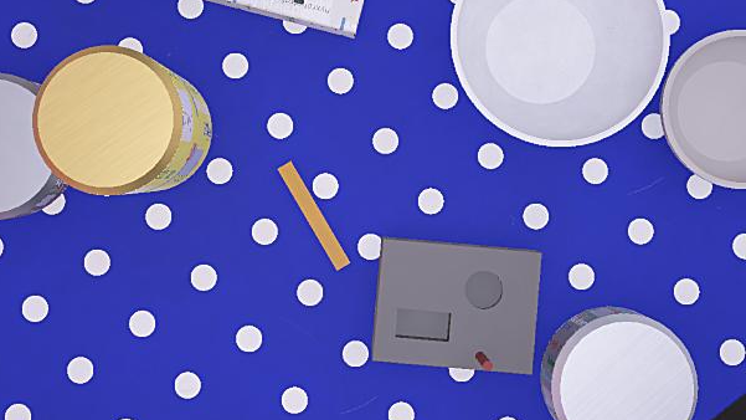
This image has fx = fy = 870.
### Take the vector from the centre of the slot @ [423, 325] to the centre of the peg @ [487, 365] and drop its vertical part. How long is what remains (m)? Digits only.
0.038

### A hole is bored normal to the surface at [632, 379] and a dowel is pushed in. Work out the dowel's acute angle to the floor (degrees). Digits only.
90

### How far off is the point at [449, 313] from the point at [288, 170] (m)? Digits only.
0.130

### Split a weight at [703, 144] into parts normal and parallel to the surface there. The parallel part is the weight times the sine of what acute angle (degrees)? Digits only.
1

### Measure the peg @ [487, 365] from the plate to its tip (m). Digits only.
0.026

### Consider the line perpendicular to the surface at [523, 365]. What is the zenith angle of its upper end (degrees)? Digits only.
0

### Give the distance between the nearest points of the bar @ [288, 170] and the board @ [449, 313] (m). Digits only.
0.018

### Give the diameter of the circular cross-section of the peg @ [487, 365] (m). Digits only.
0.006

